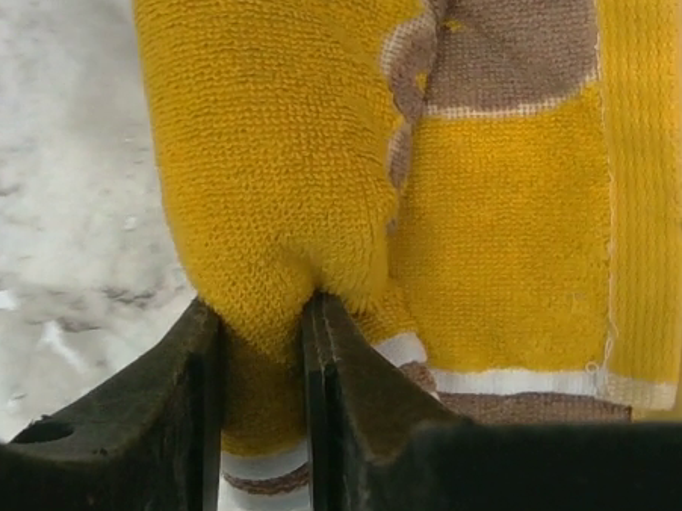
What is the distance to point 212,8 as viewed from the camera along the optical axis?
116mm

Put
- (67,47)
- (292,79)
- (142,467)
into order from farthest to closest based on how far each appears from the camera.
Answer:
(67,47), (292,79), (142,467)

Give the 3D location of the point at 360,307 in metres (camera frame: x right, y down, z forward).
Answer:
(0.004, 0.011, 0.141)

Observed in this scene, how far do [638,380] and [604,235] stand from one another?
3.3 centimetres

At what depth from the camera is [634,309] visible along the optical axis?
0.480 ft

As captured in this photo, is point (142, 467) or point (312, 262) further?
point (312, 262)

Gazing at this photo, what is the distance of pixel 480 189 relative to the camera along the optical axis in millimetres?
151

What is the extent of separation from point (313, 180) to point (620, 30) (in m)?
0.069

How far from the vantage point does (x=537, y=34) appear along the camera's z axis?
0.453ft

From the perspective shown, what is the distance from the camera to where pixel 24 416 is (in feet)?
0.650

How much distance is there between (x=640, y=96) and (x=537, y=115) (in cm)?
2.0

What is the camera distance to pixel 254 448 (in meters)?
0.136

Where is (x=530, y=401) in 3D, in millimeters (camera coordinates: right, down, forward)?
(45, 34, 160)

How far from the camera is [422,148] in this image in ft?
0.489

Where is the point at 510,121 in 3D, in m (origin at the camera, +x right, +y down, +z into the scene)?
(0.037, -0.030, 0.146)

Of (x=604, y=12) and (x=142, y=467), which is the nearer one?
(x=142, y=467)

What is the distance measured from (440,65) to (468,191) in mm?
29

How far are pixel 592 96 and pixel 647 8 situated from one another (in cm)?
1.9

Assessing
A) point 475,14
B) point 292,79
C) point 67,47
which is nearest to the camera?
point 292,79

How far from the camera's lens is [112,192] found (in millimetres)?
182

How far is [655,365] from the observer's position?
0.481 ft

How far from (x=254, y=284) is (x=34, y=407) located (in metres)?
0.114

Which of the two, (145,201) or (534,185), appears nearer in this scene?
(534,185)
